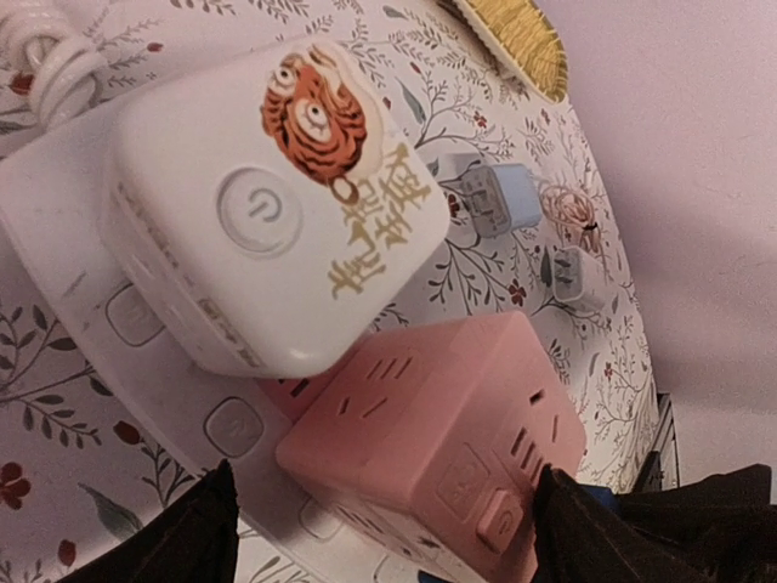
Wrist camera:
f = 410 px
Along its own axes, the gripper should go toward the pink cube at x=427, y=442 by 0.3 in right and 1.0 in up.
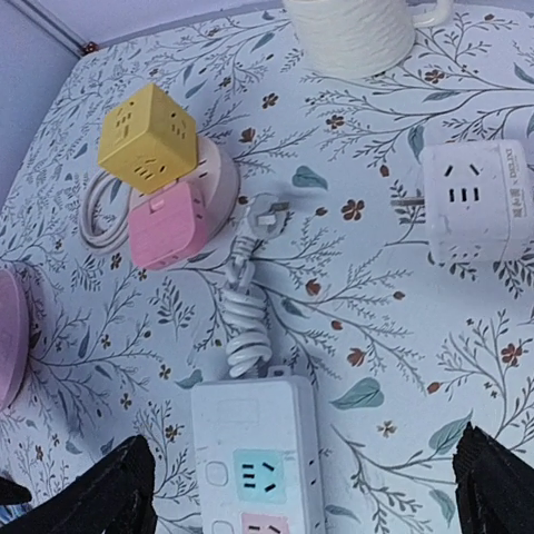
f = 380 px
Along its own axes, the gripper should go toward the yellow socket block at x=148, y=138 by 4.3 in left and 2.5 in up.
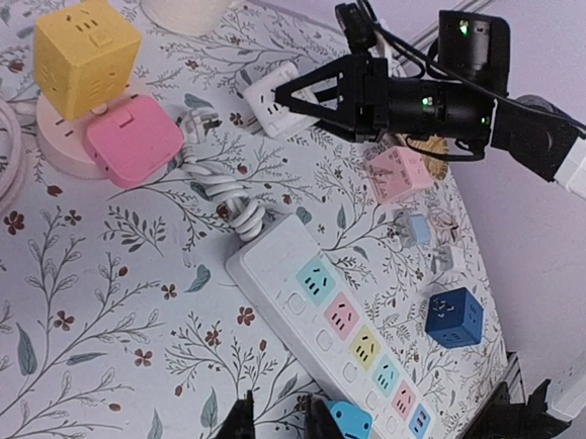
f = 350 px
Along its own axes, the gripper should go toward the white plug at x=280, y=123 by 0.0 in right and 1.9 in up.
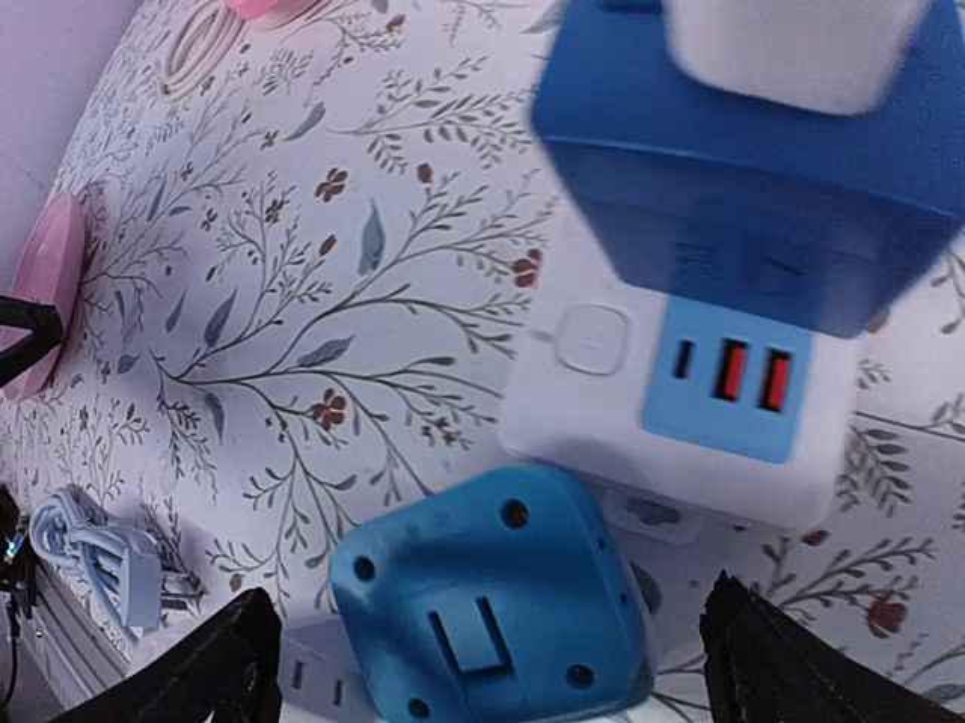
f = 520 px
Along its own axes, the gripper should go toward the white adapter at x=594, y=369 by 0.9 in right and 1.5 in up.
